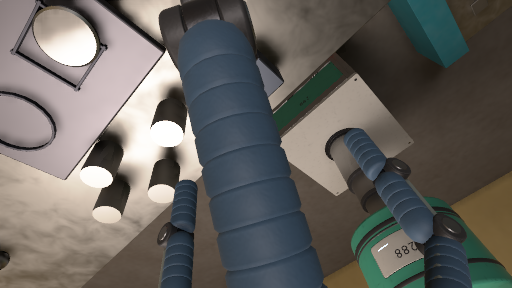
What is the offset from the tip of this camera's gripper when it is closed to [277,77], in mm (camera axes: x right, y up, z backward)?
(34, 90, -257)

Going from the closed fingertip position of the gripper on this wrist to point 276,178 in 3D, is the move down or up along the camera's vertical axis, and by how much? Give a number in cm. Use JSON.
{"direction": "down", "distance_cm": 2.0}

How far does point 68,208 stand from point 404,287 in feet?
2.682

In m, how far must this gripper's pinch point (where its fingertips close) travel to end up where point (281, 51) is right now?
0.319

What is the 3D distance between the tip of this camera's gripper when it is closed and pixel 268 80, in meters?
0.272

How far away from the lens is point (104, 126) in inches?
18.83

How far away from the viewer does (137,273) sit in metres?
2.299

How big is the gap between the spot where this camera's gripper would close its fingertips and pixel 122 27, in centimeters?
32.1

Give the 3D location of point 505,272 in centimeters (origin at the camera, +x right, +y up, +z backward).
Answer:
(60.2, -31.0, -66.6)

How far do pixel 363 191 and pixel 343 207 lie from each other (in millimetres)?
1161

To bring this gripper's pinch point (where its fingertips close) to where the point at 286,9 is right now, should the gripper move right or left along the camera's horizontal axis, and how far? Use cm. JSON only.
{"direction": "right", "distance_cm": 4.7}

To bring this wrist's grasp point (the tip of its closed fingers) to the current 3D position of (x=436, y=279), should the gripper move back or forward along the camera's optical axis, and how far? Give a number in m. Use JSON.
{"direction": "back", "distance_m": 0.069}

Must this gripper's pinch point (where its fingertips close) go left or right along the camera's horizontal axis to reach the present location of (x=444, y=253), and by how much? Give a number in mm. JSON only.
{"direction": "right", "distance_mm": 79}

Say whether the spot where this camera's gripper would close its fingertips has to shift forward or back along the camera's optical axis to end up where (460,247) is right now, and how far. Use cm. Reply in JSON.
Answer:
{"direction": "back", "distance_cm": 5.7}

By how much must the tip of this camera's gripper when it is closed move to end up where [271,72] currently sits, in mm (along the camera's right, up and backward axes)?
(24, 96, -250)

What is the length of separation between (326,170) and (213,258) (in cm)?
142.0

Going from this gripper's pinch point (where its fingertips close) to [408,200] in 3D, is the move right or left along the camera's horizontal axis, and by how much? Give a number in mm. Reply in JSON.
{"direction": "right", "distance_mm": 77}

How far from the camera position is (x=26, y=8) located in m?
0.361

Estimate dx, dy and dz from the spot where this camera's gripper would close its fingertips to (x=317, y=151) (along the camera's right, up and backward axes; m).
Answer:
(0.293, -0.050, -1.137)

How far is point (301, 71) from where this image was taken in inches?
19.10
